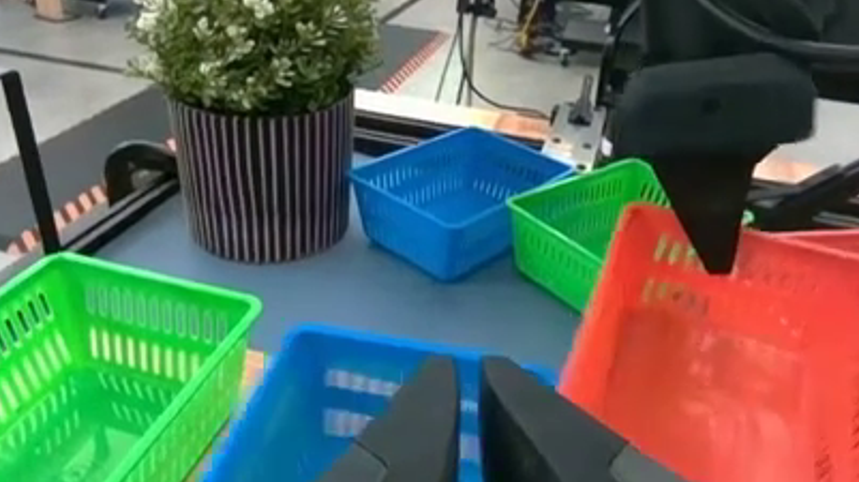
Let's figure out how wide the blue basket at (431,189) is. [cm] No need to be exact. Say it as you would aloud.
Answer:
Seventeen centimetres.
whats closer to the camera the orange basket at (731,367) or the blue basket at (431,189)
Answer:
The orange basket.
